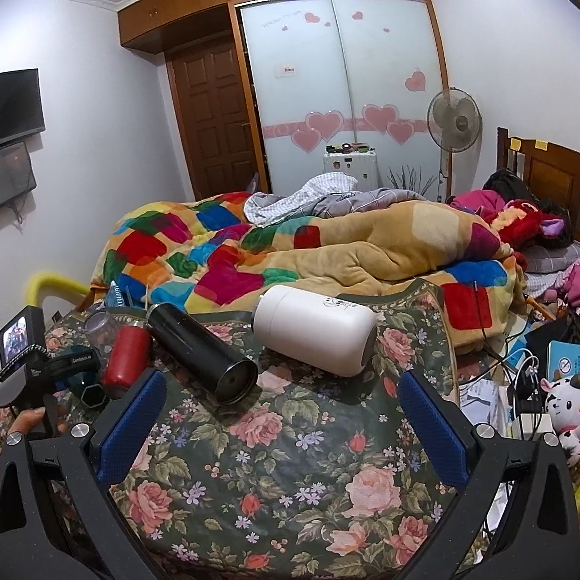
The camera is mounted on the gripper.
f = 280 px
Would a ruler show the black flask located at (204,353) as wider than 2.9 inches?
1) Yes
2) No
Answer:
2
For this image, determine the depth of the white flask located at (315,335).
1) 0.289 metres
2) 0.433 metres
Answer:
1
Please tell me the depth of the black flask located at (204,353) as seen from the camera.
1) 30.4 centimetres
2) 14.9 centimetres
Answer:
1
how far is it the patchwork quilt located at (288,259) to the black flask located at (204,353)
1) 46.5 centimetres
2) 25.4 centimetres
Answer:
1
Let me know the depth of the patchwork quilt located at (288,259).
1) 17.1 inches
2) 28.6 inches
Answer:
2
